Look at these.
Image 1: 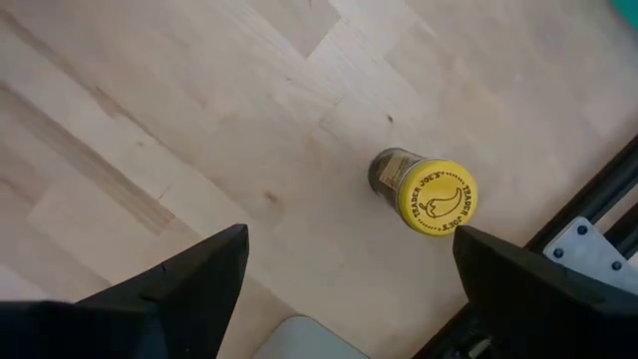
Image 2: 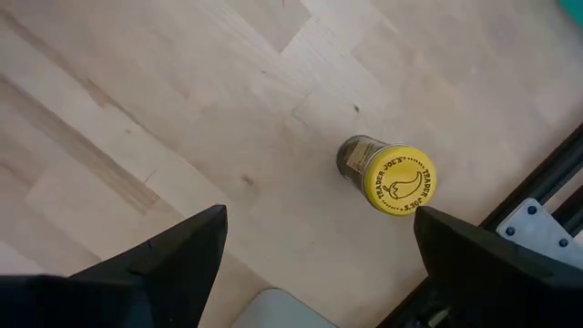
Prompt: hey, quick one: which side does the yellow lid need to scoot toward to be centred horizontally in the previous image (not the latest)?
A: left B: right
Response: A

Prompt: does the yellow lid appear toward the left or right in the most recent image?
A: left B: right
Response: B

